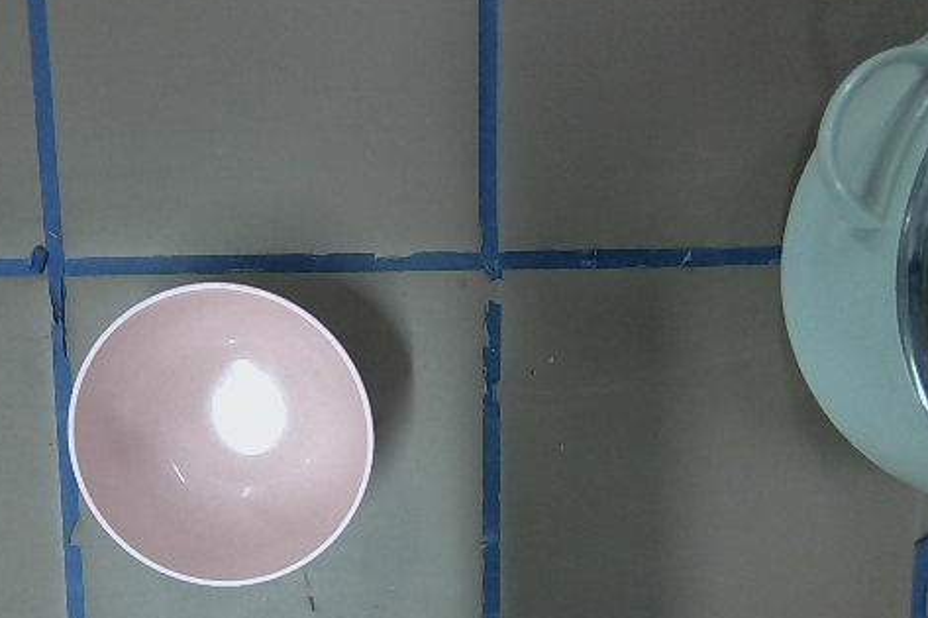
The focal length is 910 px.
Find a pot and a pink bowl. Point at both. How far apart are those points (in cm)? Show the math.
Pot: at (895, 238), depth ≈ 35.6 cm
Pink bowl: at (218, 409), depth ≈ 49.8 cm
Gap across the image ≈ 30.1 cm
Depth gap = 49.8 − 35.6 = 14.2 cm
Total distance = √(gap across the image² + depth gap²) = √(30.1² + 14.2²) = 33.3 cm
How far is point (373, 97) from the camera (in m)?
0.479
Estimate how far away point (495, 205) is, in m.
0.484
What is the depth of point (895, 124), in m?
0.365
